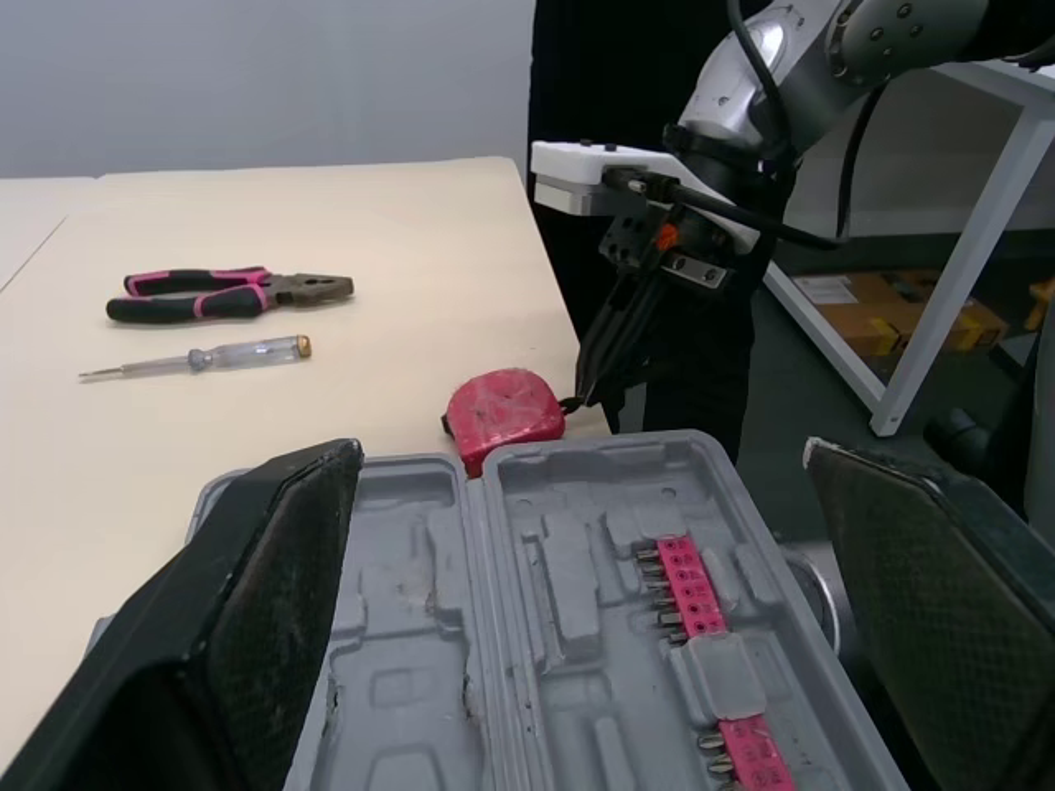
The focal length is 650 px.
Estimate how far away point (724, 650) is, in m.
0.241
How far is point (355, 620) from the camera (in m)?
0.253
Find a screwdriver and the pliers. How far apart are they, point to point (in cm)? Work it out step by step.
Screwdriver: at (281, 350), depth ≈ 39.2 cm
Pliers: at (228, 292), depth ≈ 42.3 cm
Difference in the image plane ≈ 6.2 cm
Depth difference = 42.3 − 39.2 = 3.1 cm
Straight-line distance = √(difference in the image plane² + depth difference²) = √(6.2² + 3.1²) = 6.9 cm
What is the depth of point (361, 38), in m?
0.865
